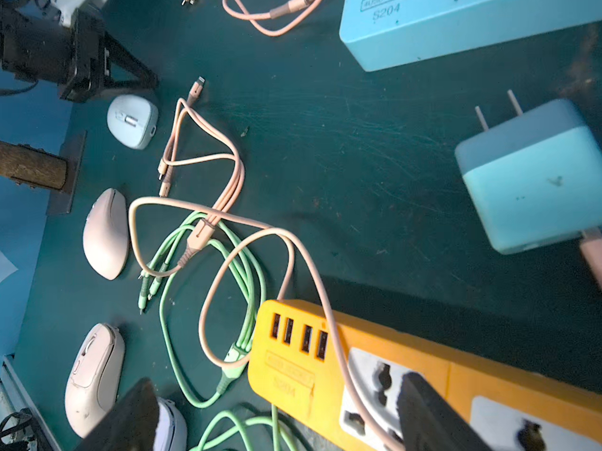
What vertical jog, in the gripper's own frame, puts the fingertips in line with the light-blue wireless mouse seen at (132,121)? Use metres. up by 0.012
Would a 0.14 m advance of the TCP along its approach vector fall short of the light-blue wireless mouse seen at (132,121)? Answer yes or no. Yes.
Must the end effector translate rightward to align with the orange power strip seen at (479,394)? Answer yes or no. Yes.
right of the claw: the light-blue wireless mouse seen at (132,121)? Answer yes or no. No.
